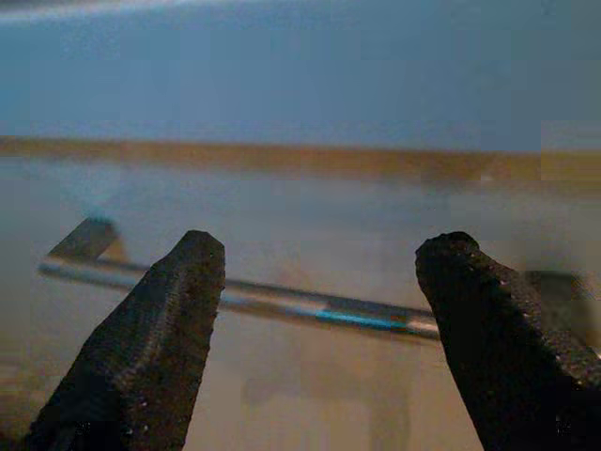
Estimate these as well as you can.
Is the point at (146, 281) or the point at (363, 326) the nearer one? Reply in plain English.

Between the point at (363, 326) and the point at (146, 281), the nearer to the camera turns out to be the point at (146, 281).

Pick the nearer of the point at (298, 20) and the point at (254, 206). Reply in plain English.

Comparing the point at (298, 20) and the point at (254, 206), the smaller distance from the camera belongs to the point at (298, 20).

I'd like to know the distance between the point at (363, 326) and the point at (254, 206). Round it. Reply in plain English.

Taking depth into account, the point at (363, 326) and the point at (254, 206) are 6cm apart.

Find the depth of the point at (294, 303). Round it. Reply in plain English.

From the viewpoint of this photo, the point at (294, 303) is 15cm away.

